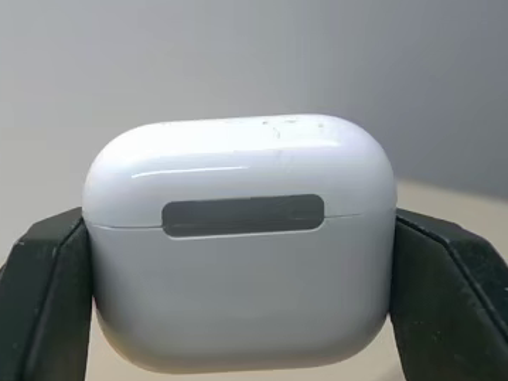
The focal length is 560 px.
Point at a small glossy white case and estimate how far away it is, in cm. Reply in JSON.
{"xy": [241, 231], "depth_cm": 8.5}
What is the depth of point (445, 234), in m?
0.082
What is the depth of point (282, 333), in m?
0.089
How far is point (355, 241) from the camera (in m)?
0.085
